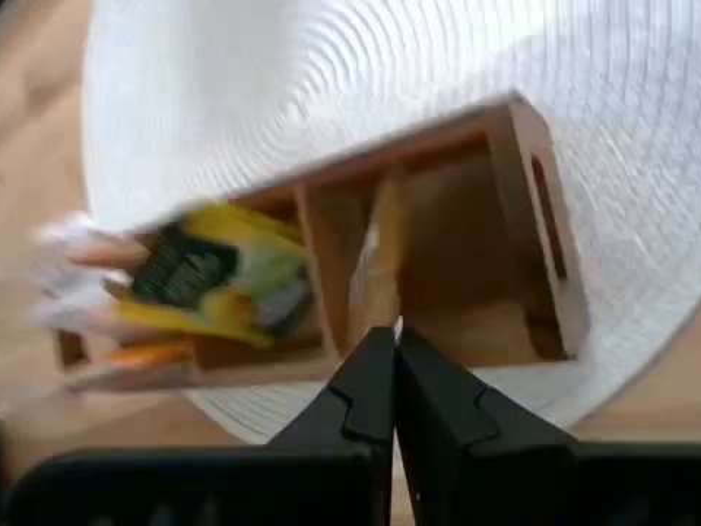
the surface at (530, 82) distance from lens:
0.177 meters
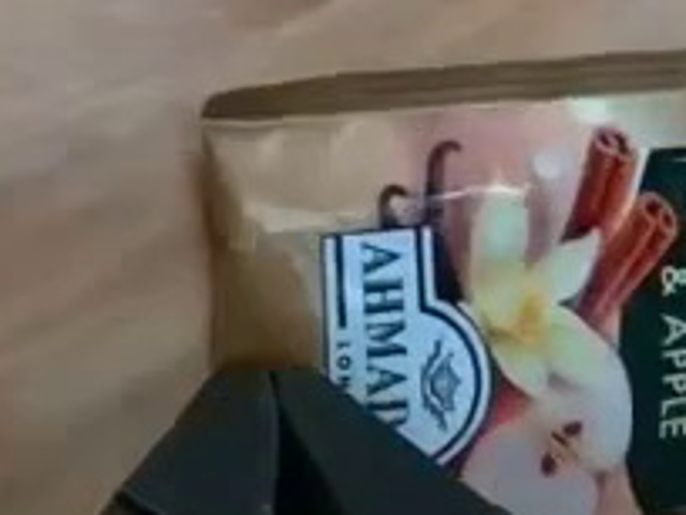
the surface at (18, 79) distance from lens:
0.098 meters
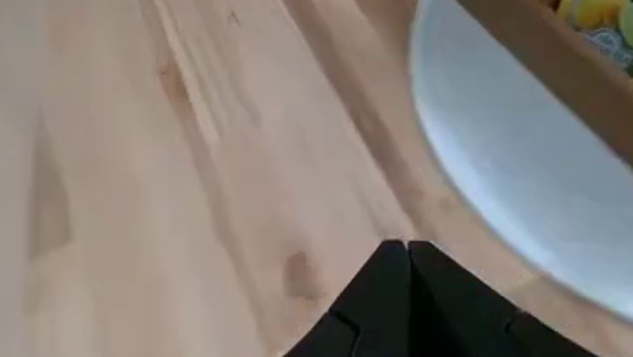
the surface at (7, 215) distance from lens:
0.376 meters
